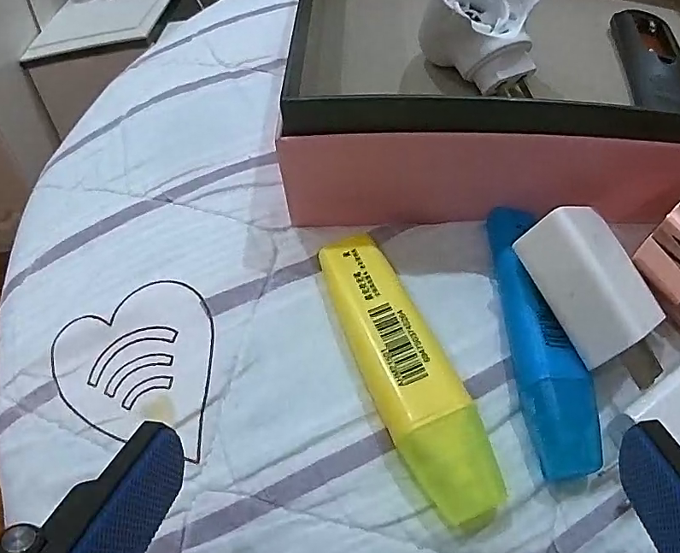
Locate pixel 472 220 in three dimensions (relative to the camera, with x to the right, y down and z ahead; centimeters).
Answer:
(5.1, -2.2, 19.9)

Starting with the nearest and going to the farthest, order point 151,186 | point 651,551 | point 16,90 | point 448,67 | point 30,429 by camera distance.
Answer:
point 651,551 → point 30,429 → point 151,186 → point 448,67 → point 16,90

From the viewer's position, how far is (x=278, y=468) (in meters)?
0.15

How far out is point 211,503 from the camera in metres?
0.14

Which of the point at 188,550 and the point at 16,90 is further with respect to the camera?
the point at 16,90

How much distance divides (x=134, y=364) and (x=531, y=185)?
0.16 metres

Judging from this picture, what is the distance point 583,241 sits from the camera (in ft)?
0.49

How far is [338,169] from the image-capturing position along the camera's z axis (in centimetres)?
17.9

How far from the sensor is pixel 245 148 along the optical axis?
22.7 cm

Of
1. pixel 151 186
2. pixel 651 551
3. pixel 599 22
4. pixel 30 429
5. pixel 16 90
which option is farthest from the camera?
pixel 16 90

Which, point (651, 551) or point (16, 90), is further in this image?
point (16, 90)

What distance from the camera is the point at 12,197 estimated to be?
966 mm

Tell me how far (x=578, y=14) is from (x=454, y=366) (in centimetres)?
26.4

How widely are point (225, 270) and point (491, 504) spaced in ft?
0.40

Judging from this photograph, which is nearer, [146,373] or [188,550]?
[188,550]

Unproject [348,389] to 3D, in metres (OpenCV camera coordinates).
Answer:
(0.002, 0.036, 0.164)

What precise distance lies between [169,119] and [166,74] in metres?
0.04

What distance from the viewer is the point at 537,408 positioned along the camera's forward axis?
0.15 m

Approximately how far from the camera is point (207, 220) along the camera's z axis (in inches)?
8.08

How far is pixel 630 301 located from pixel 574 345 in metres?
0.02

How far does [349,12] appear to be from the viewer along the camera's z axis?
0.947 ft

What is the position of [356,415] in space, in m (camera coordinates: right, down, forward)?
(0.005, 0.043, 0.159)
